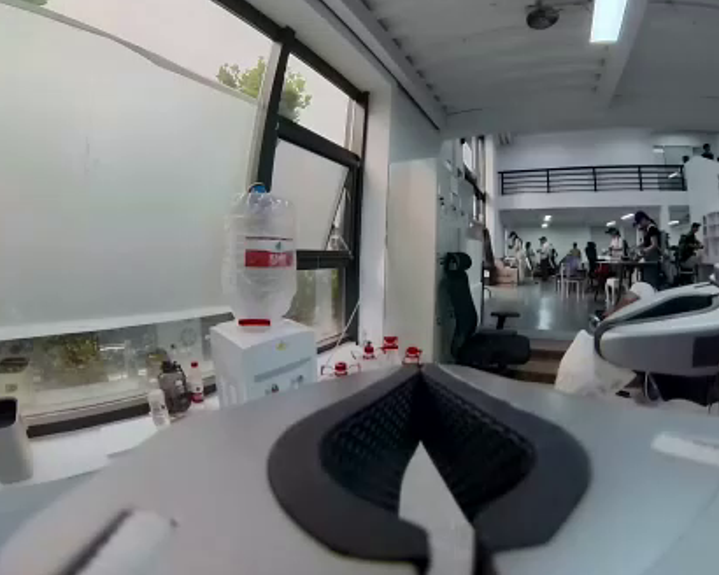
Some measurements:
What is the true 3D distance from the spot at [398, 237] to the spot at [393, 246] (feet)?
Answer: 0.3 ft.
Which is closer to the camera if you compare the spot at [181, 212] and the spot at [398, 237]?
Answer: The spot at [181, 212].
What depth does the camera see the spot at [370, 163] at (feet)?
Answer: 6.7 ft.
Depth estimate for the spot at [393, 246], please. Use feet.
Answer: 6.5 ft.
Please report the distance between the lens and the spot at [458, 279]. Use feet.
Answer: 6.3 ft.
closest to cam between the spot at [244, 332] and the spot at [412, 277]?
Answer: The spot at [244, 332].
